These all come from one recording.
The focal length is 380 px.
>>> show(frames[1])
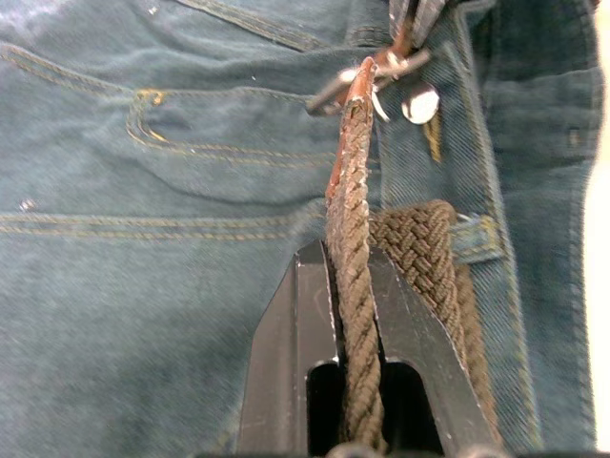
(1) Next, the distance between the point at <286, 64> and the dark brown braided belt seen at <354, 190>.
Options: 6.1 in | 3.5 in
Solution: 6.1 in
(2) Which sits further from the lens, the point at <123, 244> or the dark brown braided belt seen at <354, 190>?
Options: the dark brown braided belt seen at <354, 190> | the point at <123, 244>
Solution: the point at <123, 244>
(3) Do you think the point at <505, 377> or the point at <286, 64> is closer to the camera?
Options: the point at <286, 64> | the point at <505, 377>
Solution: the point at <505, 377>
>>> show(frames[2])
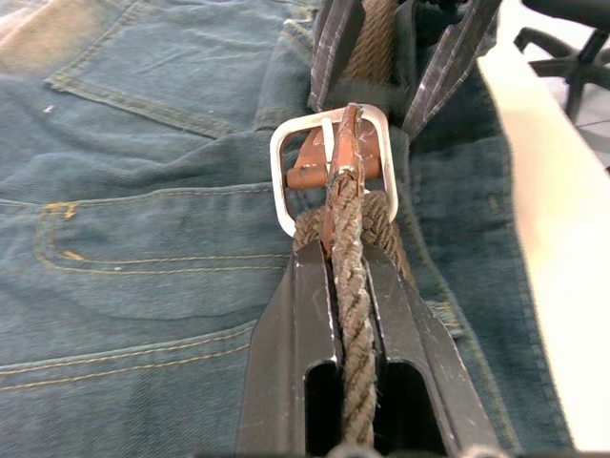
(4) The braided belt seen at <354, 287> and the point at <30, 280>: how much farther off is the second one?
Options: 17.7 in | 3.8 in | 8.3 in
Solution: 3.8 in
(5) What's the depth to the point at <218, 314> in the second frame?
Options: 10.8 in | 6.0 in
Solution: 6.0 in
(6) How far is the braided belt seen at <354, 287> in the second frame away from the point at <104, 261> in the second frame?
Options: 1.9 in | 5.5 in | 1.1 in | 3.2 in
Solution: 5.5 in
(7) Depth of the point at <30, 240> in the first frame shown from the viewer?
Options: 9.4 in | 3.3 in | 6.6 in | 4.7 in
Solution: 6.6 in
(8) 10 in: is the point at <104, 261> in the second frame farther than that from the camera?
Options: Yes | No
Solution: No
